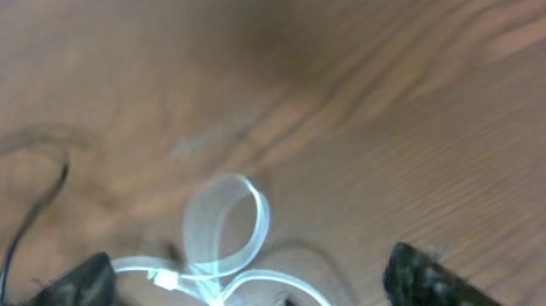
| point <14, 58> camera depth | 35.3 centimetres |
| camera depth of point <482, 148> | 31.8 centimetres |
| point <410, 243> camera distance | 30.8 centimetres |
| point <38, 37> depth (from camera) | 35.6 centimetres |
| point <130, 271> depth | 31.3 centimetres |
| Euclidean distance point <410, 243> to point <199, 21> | 26.9 centimetres |
